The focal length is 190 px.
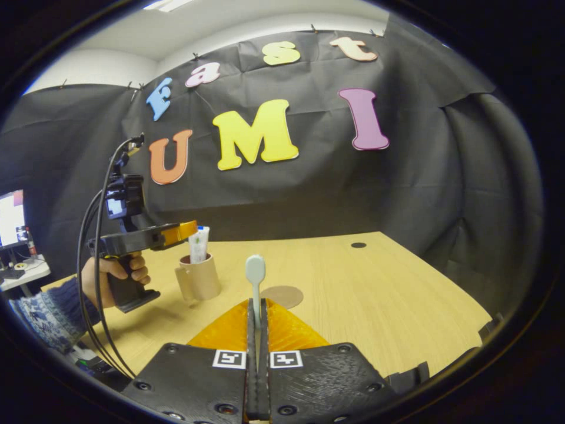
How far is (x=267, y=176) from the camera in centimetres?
72.5

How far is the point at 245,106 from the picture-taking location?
710 mm

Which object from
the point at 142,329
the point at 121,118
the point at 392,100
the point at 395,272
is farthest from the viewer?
the point at 121,118

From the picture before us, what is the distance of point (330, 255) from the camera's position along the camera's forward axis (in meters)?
0.55

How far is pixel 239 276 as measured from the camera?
454 mm

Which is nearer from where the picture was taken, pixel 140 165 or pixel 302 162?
pixel 302 162

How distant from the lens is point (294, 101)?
662 millimetres

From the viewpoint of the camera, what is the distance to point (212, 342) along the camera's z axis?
2.93 inches

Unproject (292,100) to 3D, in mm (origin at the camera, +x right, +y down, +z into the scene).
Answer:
(55, -529, 664)

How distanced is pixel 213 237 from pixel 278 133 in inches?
23.41

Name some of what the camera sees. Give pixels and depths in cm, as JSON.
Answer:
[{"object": "pale-green toothbrush", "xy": [255, 277], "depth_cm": 12.8}]

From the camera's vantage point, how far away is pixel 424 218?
615 millimetres

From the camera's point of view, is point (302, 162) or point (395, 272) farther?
point (302, 162)

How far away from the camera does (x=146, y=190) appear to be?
86.9cm

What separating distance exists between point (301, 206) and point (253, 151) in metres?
0.31

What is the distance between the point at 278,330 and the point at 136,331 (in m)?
0.30

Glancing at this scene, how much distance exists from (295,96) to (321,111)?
5.40 inches

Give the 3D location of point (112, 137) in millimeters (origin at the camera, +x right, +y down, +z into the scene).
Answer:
(-1133, -604, 787)
